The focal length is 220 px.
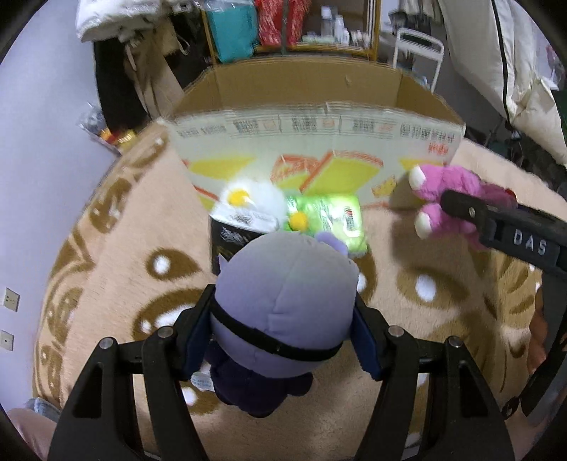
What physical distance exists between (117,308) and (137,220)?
0.372ft

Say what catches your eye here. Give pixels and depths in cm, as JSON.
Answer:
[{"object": "open cardboard box", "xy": [308, 92], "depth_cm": 24.1}, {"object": "beige patterned rug", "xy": [106, 283], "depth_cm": 19.2}, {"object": "white fluffy toy", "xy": [247, 198], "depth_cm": 17.3}, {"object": "green packet", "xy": [329, 216], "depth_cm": 18.6}, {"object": "grey-lilac plush", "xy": [283, 295], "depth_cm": 7.9}, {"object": "black carton", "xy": [229, 241], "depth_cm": 15.8}]

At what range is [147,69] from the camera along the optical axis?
1.985ft

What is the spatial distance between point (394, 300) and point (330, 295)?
13.0cm

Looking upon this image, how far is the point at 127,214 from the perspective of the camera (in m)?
0.25

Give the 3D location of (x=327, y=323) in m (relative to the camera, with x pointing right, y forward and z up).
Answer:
(0.019, 0.081, -0.037)

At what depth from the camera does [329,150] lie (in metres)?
0.16

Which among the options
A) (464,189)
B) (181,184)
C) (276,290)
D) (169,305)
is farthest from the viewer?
(181,184)

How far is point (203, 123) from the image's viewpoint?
0.449 ft

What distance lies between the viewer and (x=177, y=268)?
0.20 metres

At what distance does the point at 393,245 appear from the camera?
0.20 m

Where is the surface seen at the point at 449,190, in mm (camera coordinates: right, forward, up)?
(119, 118, 29)

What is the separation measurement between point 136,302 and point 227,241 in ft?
0.42

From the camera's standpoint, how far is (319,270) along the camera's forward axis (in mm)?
87

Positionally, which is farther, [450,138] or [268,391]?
[450,138]

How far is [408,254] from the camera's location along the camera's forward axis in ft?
0.64

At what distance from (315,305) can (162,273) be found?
0.18 m

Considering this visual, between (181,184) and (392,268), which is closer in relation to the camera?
(392,268)
